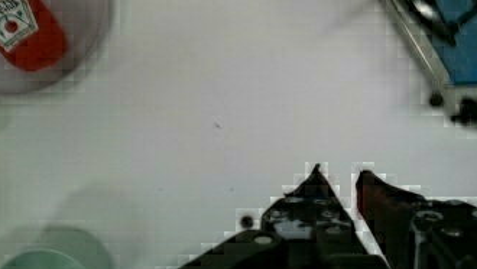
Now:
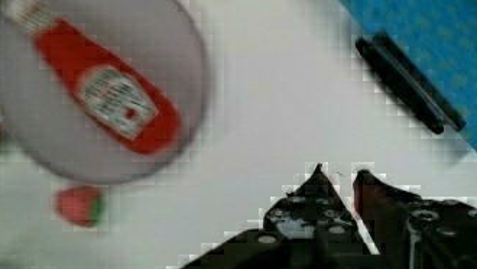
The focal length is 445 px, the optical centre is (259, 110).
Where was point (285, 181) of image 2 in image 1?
hidden
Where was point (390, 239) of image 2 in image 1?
on the gripper
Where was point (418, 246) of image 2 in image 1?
on the gripper
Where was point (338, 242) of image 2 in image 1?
on the gripper
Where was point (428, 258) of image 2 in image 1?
on the gripper
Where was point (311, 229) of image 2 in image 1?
on the gripper
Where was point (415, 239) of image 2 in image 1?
on the gripper
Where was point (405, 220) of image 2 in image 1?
on the gripper
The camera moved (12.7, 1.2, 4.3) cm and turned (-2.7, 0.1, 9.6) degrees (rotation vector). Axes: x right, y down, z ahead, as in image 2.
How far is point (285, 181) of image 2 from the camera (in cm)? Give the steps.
Same point in image 1: hidden, so can't triangulate
Depth ≈ 52.6 cm
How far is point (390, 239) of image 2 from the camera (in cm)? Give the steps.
Same point in image 1: it moves with the camera, so can't triangulate
Depth ≈ 12.7 cm
